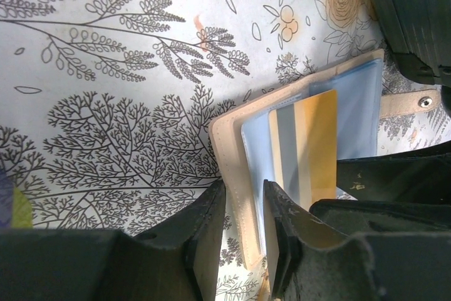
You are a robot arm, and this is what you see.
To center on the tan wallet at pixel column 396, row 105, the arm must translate right.
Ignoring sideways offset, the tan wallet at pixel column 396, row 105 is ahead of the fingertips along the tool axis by 11.7 cm.
